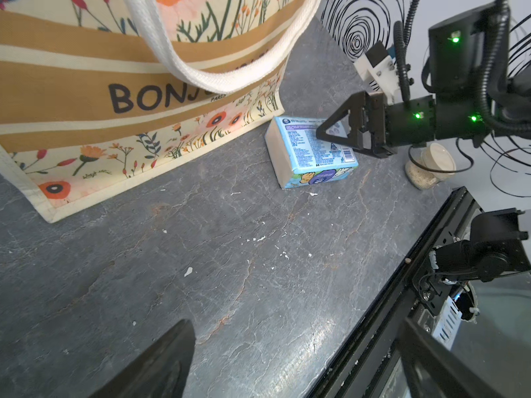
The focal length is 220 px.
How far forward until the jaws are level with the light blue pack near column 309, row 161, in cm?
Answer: I'd say 26.5 cm.
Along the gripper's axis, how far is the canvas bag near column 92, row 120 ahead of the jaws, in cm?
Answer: Approx. 12.4 cm.
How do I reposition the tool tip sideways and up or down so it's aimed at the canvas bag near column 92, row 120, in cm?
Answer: 16.4 cm to the left and 6.2 cm up, roughly.
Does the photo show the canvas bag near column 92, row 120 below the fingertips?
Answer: No.
